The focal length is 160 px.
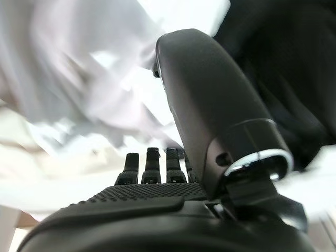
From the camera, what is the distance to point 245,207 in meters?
0.047
